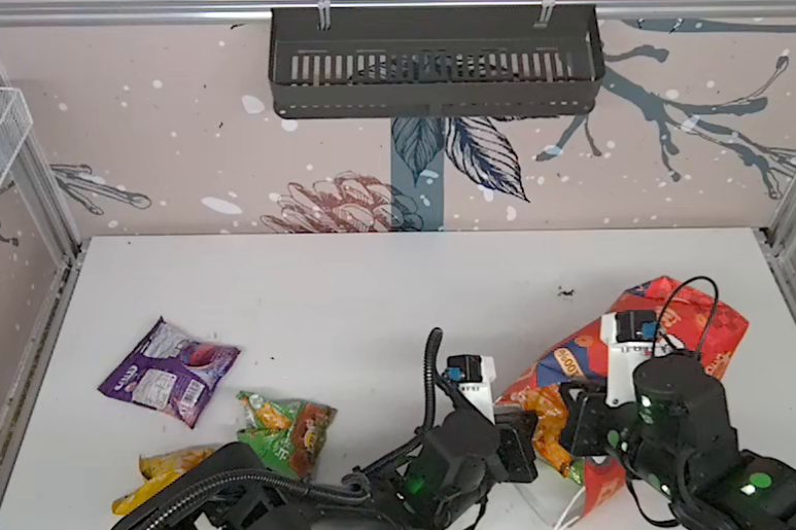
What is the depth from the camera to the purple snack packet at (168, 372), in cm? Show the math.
Edges: (154, 407), (183, 336)
True span ≈ 10.5 cm
Apparent span = √((183 − 154)² + (407 − 336)²) = 77 px
Focal length ≈ 750 px
Depth = focal length × true span / apparent span = 750 × 10.5 / 77 = 102.3 cm
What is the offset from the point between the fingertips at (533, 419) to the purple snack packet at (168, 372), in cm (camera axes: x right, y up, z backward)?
-47.0, 4.4, -13.1
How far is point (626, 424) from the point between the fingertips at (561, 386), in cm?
13.2
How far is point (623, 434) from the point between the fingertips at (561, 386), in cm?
13.6
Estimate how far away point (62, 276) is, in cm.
124.5
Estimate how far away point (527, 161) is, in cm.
117.4
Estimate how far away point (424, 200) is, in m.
1.225
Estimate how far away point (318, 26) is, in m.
0.926
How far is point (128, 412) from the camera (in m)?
1.021
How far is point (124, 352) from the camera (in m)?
1.068
